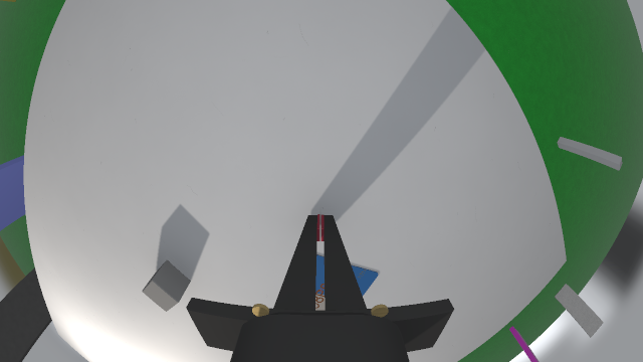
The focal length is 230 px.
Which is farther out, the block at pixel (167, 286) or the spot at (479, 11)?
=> spot at (479, 11)
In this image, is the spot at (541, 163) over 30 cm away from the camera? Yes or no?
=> no
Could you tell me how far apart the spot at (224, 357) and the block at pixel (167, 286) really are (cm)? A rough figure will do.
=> 14
